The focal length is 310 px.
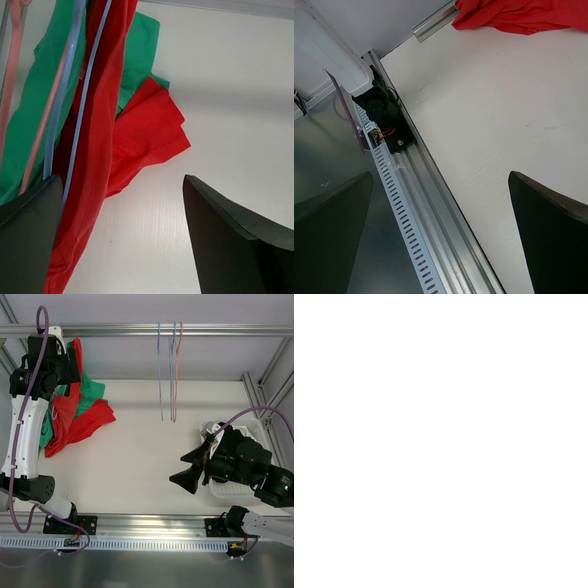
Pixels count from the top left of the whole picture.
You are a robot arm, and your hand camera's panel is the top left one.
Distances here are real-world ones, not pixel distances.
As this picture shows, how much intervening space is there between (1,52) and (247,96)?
443mm

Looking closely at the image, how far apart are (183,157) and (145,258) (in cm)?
18.2

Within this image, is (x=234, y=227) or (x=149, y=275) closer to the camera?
(x=234, y=227)

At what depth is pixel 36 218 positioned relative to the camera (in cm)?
10.6

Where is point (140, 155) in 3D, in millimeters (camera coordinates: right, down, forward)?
(-11, 14, 488)

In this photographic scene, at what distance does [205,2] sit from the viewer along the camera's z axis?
584 mm

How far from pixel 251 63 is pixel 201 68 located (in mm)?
94

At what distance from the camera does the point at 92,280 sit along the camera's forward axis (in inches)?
19.45

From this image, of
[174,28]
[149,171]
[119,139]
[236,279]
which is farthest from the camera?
[174,28]

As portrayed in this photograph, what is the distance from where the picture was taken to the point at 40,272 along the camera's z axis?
0.11 m

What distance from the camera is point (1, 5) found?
527 mm

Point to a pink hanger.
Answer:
(8, 94)

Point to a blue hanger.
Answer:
[64,70]

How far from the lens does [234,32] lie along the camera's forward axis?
22.61 inches

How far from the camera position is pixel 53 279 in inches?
7.17

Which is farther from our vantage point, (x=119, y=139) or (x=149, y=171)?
(x=149, y=171)

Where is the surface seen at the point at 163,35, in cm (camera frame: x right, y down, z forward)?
(2.9, -20.6, 56.2)

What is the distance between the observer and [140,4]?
0.57m

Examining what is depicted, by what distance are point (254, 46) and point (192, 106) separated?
6.44 inches
